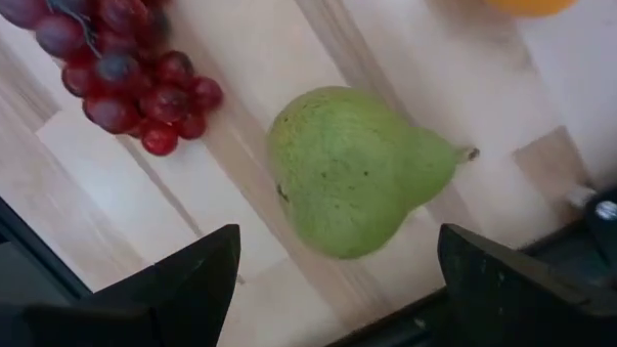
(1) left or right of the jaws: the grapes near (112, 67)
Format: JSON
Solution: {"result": "left"}
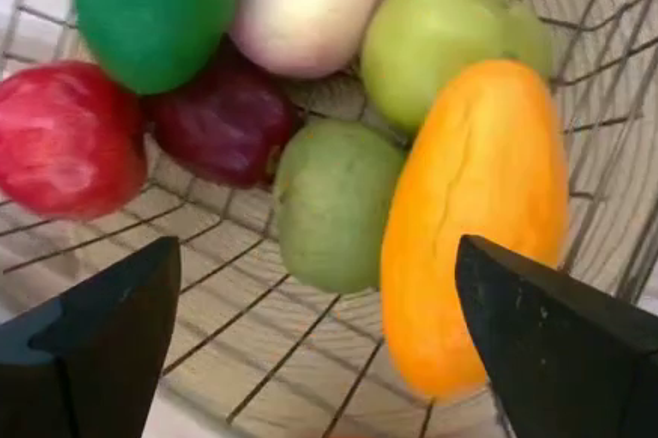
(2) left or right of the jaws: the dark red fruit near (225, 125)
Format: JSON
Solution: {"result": "left"}
